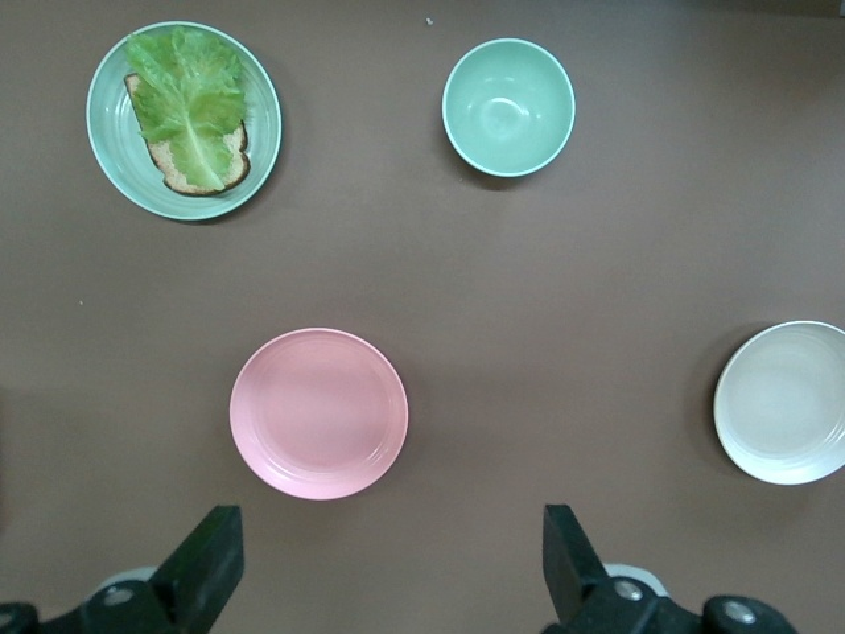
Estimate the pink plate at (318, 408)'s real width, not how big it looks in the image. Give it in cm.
roughly 19.8 cm
